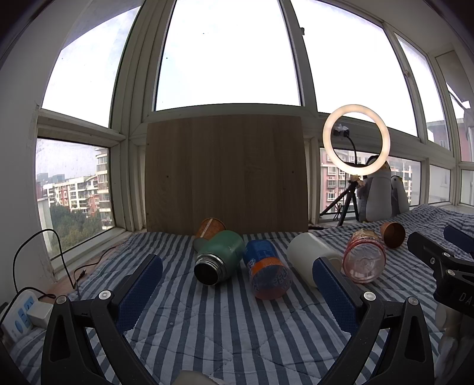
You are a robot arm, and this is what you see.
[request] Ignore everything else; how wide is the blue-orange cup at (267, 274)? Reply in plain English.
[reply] It measures about 53 mm.
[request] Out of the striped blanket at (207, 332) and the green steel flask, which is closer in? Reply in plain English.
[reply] That would be the striped blanket.
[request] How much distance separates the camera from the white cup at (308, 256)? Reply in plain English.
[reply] The camera is 274 mm from the white cup at (308, 256).
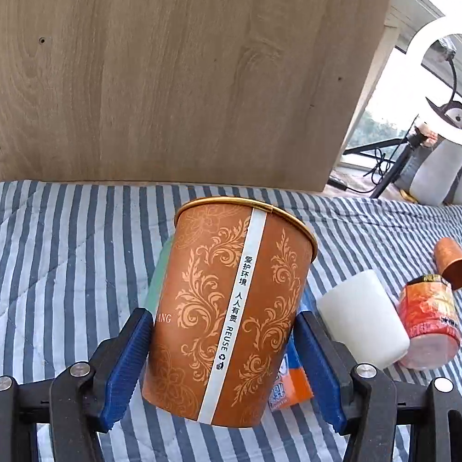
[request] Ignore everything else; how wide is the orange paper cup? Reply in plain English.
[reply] It measures about 53 mm.
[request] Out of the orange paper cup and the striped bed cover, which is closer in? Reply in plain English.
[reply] That would be the orange paper cup.
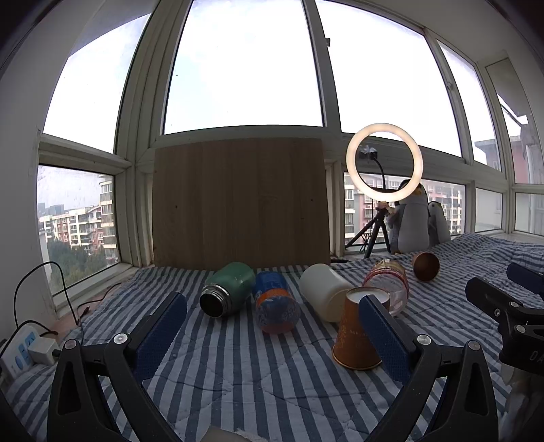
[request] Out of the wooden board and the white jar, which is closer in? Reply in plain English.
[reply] That would be the white jar.
